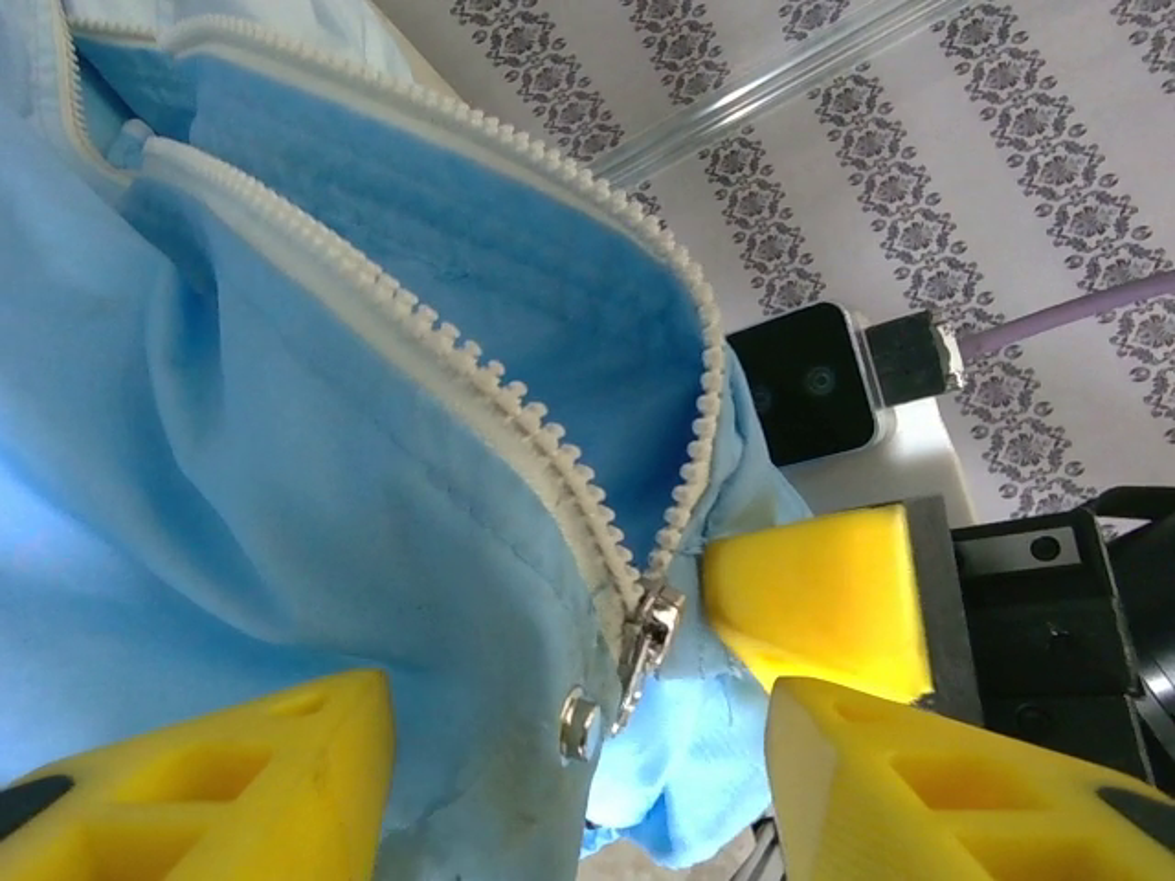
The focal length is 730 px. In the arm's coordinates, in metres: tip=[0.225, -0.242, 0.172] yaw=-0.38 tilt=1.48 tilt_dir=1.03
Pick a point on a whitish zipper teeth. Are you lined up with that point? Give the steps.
Whitish zipper teeth: at (581, 505)
Going straight down, the gripper lands at: (484, 740)
Error right in the image ≈ -0.013 m (measured parallel to the ground, though from here the point appears right of the landing spot)
Error up in the image ≈ 0.024 m
Image right, in the arm's axes = (cos(yaw), sin(yaw)) = (cos(-0.38), sin(-0.38)) = (0.929, -0.371)
Image up, in the arm's axes = (-sin(yaw), cos(yaw)) = (0.371, 0.929)
Move = error right * image right + error up * image up = -0.013 * (0.929, -0.371) + 0.024 * (0.371, 0.929) = (-0.003, 0.027) m
Target = tip + move = (0.225, -0.242) + (-0.003, 0.027) = (0.222, -0.215) m
Distance to move = sqrt((-0.003)^2 + 0.027^2) = 0.027 m
Lined up (within 0.02 m)? 0.027 >= 0.02, so no
